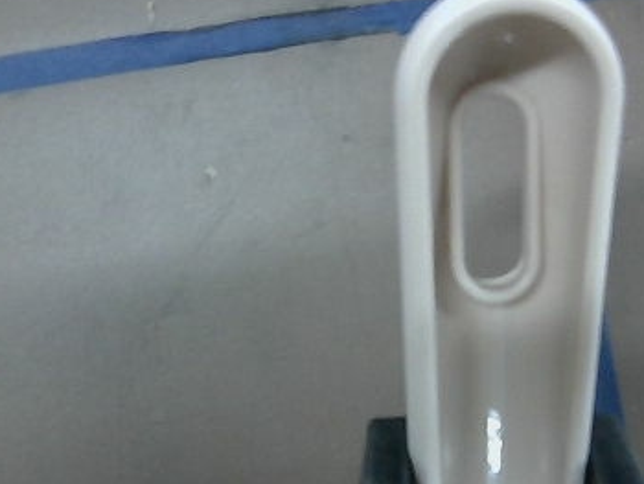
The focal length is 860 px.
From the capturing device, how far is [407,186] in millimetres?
125

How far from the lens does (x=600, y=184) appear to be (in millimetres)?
134

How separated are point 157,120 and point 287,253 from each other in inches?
2.02

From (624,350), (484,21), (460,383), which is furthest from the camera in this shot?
(624,350)

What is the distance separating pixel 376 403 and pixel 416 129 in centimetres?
13.1

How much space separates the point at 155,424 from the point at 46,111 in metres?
0.092

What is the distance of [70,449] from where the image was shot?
24.9 cm

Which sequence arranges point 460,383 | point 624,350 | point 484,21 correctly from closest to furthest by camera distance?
point 484,21 < point 460,383 < point 624,350

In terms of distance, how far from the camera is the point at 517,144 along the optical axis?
0.232m

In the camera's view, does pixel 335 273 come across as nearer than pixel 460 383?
No

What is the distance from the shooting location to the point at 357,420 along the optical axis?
0.239 metres

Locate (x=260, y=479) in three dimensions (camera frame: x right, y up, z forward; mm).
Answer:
(-17, -66, 243)

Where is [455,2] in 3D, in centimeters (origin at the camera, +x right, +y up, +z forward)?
(1.9, 3.4, 12.1)

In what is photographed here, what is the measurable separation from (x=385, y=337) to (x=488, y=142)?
6.1 centimetres

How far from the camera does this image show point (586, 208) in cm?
13.6

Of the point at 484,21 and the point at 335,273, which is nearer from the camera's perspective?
the point at 484,21

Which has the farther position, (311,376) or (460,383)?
(311,376)

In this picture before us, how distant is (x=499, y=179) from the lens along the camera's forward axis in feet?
0.765

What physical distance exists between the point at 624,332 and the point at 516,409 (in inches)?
3.57

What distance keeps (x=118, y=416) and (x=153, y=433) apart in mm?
11

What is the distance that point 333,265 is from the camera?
0.787 ft

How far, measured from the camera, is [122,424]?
248mm

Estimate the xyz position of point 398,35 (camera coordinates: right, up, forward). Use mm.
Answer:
(21, 57, 238)
